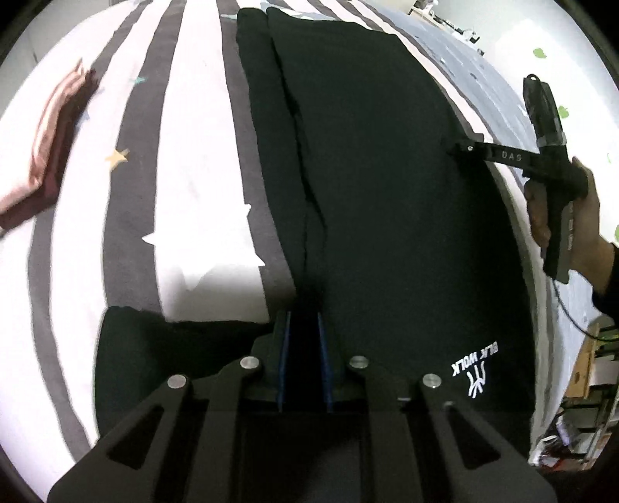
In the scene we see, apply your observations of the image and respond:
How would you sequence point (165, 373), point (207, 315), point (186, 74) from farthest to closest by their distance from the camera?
1. point (186, 74)
2. point (207, 315)
3. point (165, 373)

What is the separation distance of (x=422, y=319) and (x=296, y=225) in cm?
9.5

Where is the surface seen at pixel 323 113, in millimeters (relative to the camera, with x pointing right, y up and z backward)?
(13, 104, -155)

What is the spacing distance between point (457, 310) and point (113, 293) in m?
0.227

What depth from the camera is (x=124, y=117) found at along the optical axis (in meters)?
0.140

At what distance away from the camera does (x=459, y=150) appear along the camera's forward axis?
17.4cm

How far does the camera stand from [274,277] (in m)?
0.136

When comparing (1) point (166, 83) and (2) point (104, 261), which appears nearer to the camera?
(2) point (104, 261)

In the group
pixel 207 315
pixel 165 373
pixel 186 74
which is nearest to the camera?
pixel 165 373

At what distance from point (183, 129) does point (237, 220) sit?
0.310 ft

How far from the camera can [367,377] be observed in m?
0.067

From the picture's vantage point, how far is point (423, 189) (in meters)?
0.153

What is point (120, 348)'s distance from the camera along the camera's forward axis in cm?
8.5

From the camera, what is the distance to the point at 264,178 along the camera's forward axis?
0.152m

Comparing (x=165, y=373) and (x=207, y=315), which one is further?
(x=207, y=315)

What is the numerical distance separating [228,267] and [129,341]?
0.072m

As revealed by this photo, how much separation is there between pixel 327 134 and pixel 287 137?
28 mm

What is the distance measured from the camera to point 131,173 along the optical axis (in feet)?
0.427

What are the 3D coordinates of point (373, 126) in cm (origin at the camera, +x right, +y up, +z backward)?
(5.2, 9.8, -15.9)

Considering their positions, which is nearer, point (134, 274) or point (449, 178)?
point (134, 274)

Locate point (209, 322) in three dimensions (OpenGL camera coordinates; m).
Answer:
(-0.054, -0.039, -0.121)

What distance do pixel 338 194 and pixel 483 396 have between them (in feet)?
0.630

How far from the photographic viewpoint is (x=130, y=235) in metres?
0.121
